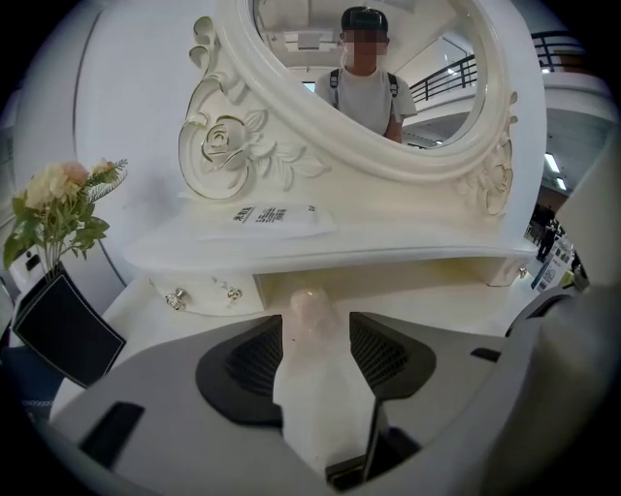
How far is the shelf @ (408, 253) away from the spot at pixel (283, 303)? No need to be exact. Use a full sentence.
Going straight from the shelf @ (408, 253) to the spot at pixel (283, 303) covers 6 in.
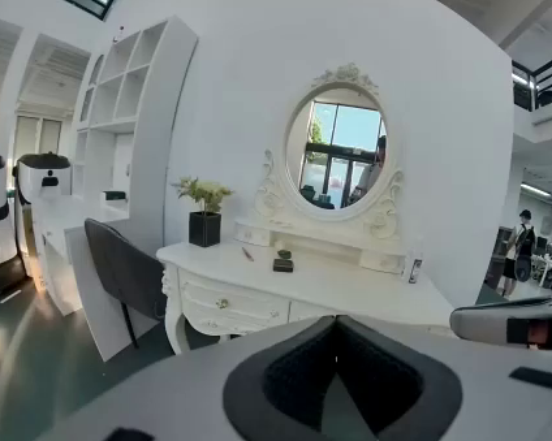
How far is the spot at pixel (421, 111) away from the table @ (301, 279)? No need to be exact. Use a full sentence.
Going straight from the spot at pixel (421, 111) to the table @ (301, 279) covers 34 in.
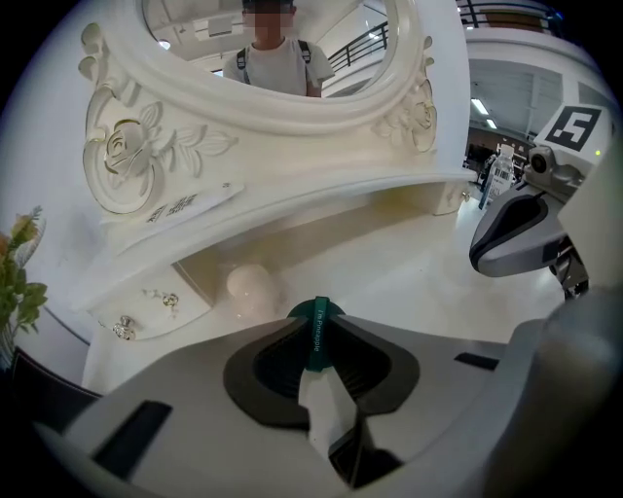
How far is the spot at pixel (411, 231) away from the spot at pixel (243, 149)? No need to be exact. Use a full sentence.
Going straight from the spot at pixel (411, 231) to the spot at pixel (243, 149) covers 11 in.
